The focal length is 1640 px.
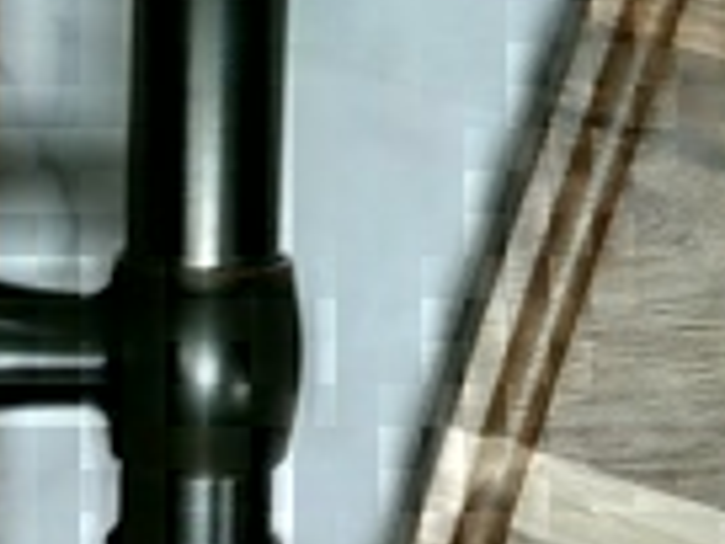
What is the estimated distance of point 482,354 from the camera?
0.288 metres

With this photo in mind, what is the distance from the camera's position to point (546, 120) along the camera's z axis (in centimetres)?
28.2

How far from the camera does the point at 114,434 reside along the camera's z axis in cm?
22.1

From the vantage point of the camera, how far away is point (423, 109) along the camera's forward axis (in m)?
0.294

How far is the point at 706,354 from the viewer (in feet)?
0.951

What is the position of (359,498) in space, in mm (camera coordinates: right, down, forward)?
(-1, 41, 307)

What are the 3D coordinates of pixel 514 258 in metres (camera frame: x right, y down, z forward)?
(0.026, -0.002, 0.285)

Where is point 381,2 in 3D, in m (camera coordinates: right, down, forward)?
(0.004, -0.047, 0.290)

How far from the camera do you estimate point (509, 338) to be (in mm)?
288

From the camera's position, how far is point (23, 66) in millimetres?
289

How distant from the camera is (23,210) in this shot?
0.964ft

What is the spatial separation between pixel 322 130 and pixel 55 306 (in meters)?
0.087

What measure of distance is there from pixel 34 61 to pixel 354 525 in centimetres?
10.3

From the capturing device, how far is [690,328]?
0.948 feet

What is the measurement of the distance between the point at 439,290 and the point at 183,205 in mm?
94

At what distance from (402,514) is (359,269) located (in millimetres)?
46

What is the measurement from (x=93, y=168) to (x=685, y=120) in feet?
0.337
